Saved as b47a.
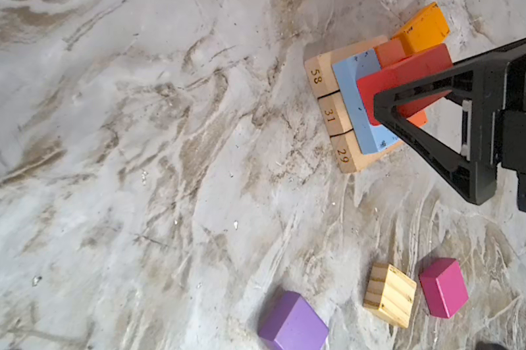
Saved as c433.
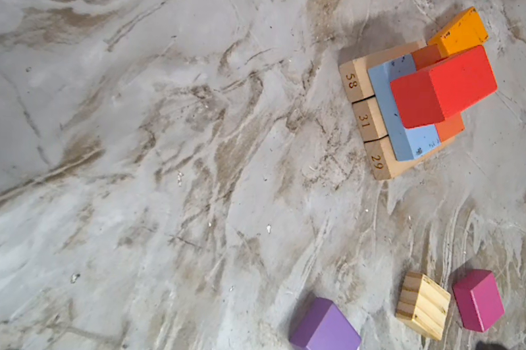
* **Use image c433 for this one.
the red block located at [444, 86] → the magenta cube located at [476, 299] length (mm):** 153
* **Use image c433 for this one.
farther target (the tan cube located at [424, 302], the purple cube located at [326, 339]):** tan cube
